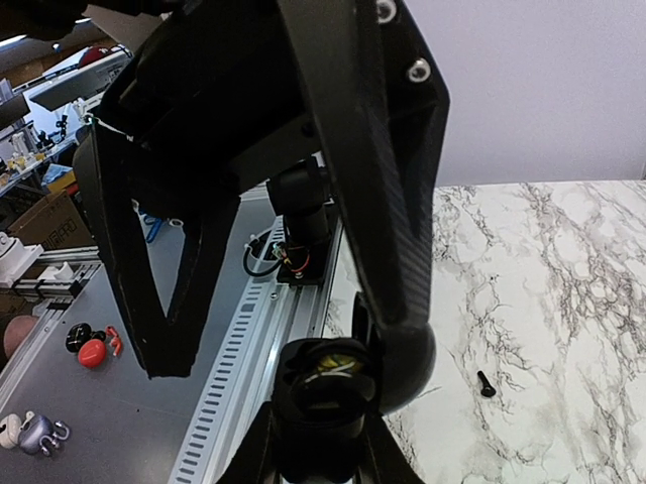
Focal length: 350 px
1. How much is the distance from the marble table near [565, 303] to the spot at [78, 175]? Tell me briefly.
I'd say 47.4 cm.
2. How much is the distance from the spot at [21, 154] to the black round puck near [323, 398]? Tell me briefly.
I'd say 321.7 cm.
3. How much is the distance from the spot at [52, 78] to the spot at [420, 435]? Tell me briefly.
I'd say 456.8 cm.
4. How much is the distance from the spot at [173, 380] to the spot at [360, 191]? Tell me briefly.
I'd say 42.2 cm.
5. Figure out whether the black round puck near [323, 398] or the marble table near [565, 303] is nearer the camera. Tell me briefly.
Closer: the black round puck
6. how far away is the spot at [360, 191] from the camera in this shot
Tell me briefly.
Approximately 4.9 cm.
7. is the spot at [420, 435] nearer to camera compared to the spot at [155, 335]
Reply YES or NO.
NO
